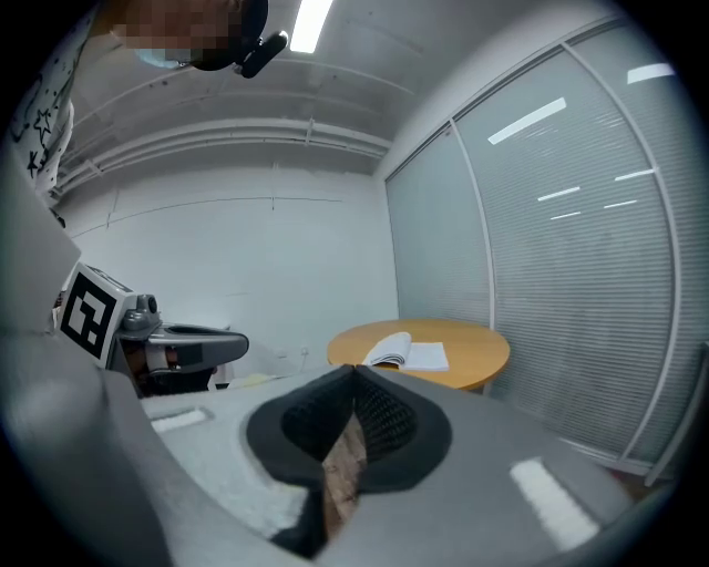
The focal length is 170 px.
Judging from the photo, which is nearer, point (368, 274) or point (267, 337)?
point (267, 337)

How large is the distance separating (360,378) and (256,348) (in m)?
2.002

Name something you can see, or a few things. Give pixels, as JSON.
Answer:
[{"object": "book", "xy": [408, 352]}]

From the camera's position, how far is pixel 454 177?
3.776ft

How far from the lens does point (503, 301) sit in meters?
0.888

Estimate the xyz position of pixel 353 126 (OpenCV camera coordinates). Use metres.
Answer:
(-0.032, -2.386, 2.009)

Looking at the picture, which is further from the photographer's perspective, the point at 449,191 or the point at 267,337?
the point at 267,337

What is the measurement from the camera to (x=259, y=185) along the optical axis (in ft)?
5.716

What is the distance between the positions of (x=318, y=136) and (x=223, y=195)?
1.341 m

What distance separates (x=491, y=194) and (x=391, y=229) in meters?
1.264

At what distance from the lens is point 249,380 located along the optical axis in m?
1.236

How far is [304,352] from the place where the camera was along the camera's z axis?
1806mm

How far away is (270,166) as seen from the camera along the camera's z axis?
180.3 centimetres

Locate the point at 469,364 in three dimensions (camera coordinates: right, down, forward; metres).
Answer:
(0.436, 0.318, 0.534)

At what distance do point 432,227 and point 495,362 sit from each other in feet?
4.177

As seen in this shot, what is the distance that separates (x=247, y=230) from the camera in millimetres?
1670

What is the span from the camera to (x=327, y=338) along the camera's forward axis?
6.252ft

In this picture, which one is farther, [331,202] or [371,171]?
[371,171]
